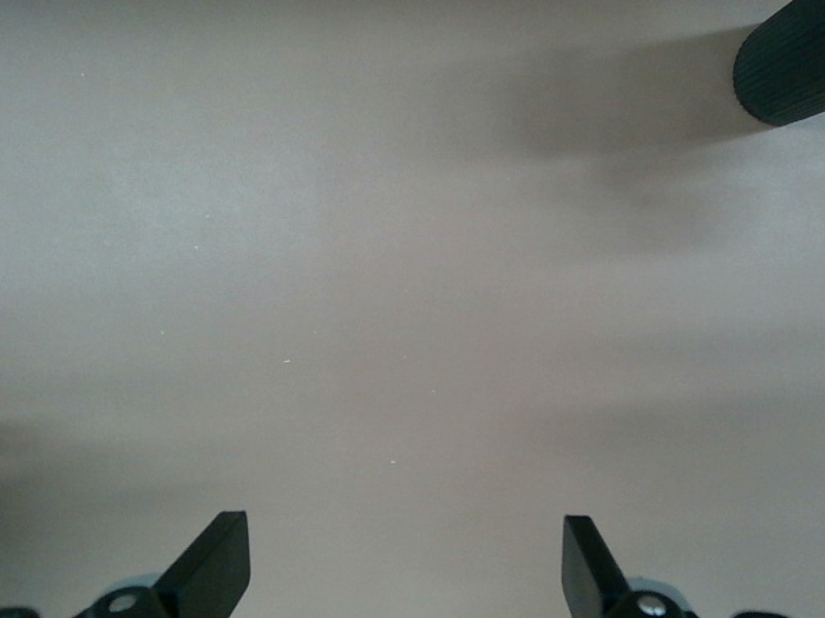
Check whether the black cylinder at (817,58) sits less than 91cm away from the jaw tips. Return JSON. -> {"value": true}
